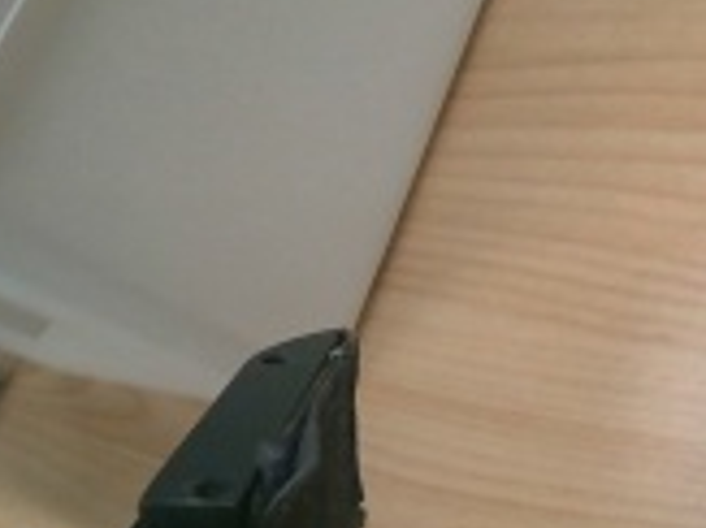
Question: i need the depth for the spot at pixel (404, 75)
Answer in a sentence.
Answer: It's roughly 270 millimetres from the lens.

Question: Check if the spot at pixel (621, 157) is closer to camera than the spot at pixel (84, 396). Return a boolean.
Answer: true

Question: Camera-to-spot at pixel (283, 274) range? Tell me briefly.
Answer: About 244 millimetres.

Question: How far does the camera sit from the spot at pixel (448, 482)? Tell me briefly.
Answer: Roughly 221 millimetres from the viewpoint.

Question: Say the depth of the spot at pixel (296, 196). Answer in a sentence.
Answer: The spot at pixel (296, 196) sits about 245 millimetres away.

Question: Calculate the distance from the spot at pixel (283, 274) to the spot at pixel (296, 196). Tell me briefly.
Answer: Roughly 20 millimetres in a straight line.

Question: In this picture, how far from the camera is the spot at pixel (192, 287)? Answer in a sentence.
Answer: I'd estimate 227 millimetres.

Question: I need the actual distance from the spot at pixel (448, 482) to the spot at pixel (84, 396), not the on-screen one. Tell me briefly.
Answer: Best guess: 172 millimetres.

